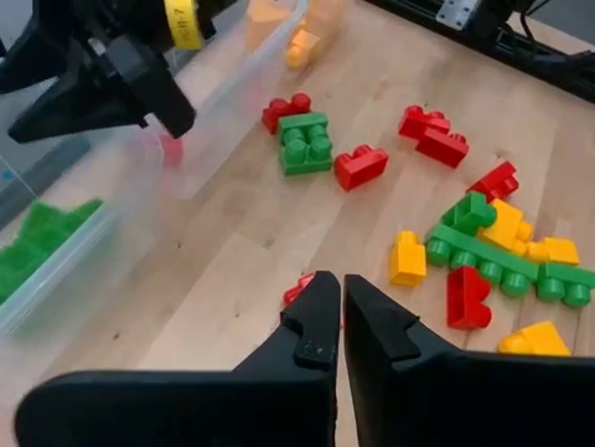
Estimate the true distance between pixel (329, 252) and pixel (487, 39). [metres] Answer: ~0.497 m
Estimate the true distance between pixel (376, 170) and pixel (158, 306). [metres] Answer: ~0.302 m
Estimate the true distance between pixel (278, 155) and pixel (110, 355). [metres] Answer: ~0.300 m
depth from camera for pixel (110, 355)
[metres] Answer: ~0.375 m
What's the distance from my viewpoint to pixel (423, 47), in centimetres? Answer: ~68.2 cm
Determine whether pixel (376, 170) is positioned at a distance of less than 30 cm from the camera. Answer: no
